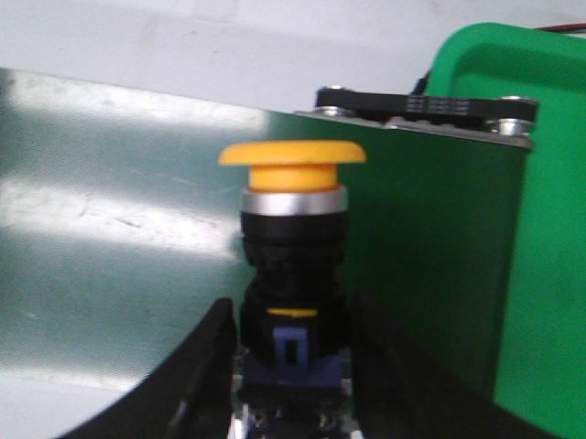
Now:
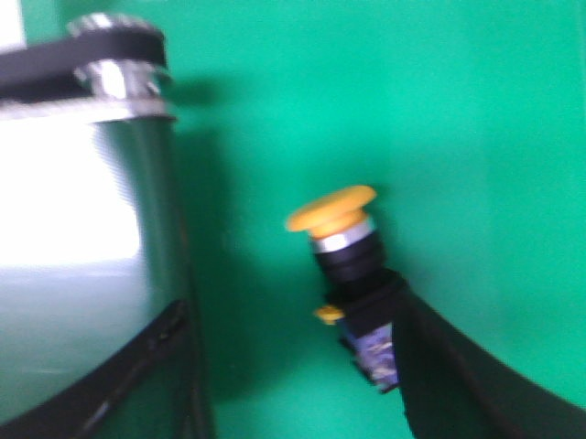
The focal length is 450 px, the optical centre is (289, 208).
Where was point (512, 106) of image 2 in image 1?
out of view
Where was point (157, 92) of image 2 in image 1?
[527, 137]
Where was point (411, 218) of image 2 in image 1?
out of view
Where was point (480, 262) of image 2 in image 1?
out of view
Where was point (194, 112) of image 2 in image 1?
hidden
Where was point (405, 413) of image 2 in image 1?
on the gripper
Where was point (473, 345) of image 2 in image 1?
on the gripper
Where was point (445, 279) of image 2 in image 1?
out of view
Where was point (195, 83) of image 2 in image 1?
hidden
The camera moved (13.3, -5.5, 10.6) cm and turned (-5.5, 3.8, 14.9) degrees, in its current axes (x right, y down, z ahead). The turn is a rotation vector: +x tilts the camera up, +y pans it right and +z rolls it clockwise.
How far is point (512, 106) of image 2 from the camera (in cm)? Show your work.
Match in image 1: out of view, so can't triangulate
Depth by eye ~ 21.6 cm
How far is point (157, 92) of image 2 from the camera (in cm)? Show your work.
Match in image 1: (527, 137)
Lens distortion: small
Corrected for the turn = (527, 137) rotated by (5.5, -3.8, -14.9) degrees = (465, 40)
Parallax in x = 465 - 157 = 308 px
Pixels from centre = 465 - 289 = 176 px
Depth = (focal length * move right - pixels from centre * move ahead) / parallax = (450 * 13.3 - 176 * 10.6) / 308 = (5985 - 1865.6) / 308 = 4119.4 / 308 = 13.4 cm
